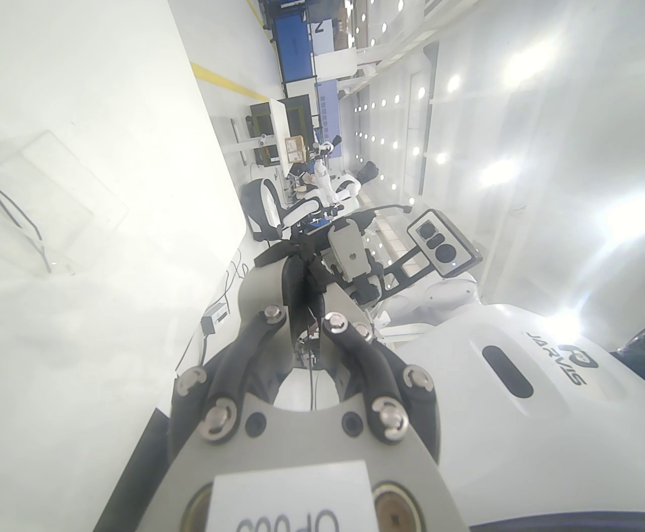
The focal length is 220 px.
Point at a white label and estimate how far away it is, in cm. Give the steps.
Position in the image: (325, 497)
Opposite edges: (211, 496), (371, 496)
Apparent size = 371 - 211 = 160 px
True size ≈ 3.4 cm
Depth = focal length · true size / apparent size = 220 · 3.4 / 160 = 4.7 cm
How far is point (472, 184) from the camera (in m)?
4.047
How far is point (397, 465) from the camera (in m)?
0.054
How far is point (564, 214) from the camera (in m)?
2.846
